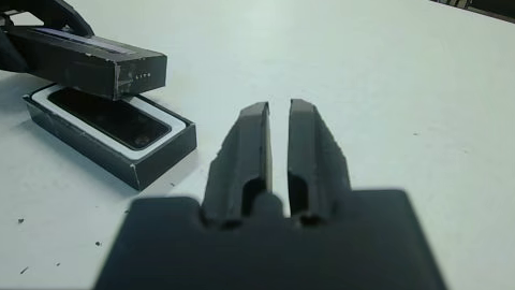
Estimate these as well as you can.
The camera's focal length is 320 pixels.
> Could you estimate how far the lid at (85, 59) is from the camera?
7.8 inches.
> Give your best guess for how wide the box at (128, 150) is.
1.7 inches.
> From the camera, how far is the box at (128, 150)?
6.9 inches.
